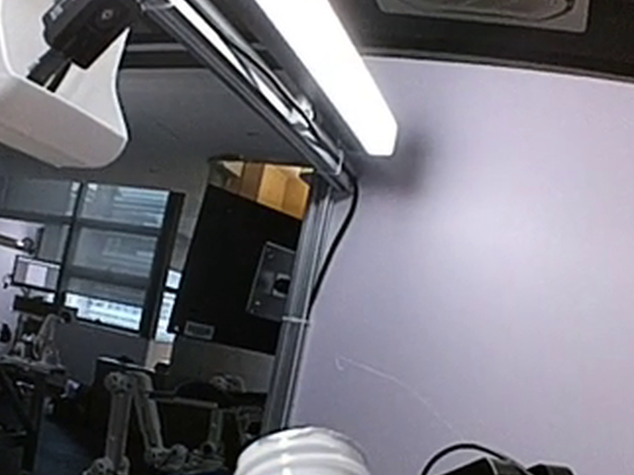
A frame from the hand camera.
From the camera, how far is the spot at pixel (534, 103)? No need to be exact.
Approx. 87 centimeters

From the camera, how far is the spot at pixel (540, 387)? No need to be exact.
Approx. 79 centimeters

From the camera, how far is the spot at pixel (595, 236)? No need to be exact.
Approx. 81 centimeters

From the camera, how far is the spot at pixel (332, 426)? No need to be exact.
Approx. 86 centimeters

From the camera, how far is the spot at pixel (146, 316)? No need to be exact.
Approx. 447 centimeters

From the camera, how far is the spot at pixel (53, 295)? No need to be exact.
Approx. 446 centimeters

